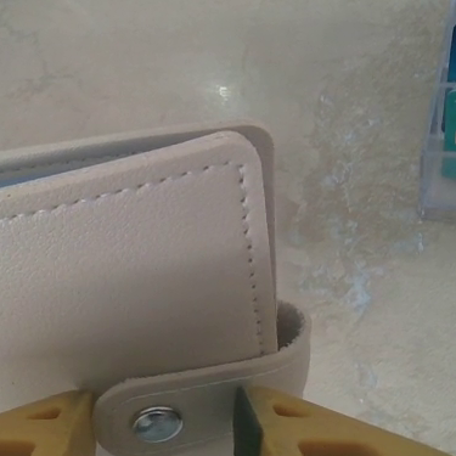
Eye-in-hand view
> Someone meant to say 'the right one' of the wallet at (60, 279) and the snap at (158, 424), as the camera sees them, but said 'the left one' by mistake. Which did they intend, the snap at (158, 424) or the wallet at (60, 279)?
The snap
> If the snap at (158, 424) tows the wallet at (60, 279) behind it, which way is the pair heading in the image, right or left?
Right
